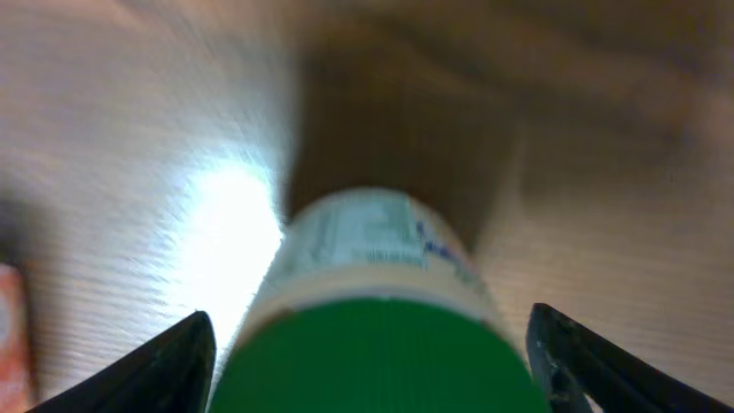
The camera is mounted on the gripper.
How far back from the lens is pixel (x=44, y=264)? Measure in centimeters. I'd estimate 13.1 centimeters.
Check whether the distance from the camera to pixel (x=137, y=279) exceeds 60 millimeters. yes
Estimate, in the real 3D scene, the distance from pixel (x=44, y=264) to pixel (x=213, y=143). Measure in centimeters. About 7.9 centimeters, straight-line.
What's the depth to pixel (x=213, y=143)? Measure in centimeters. 11.7 centimeters from the camera.
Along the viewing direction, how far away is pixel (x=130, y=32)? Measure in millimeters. Looks like 106 millimeters.
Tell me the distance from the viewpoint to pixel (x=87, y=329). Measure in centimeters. It's 14.1 centimeters away.
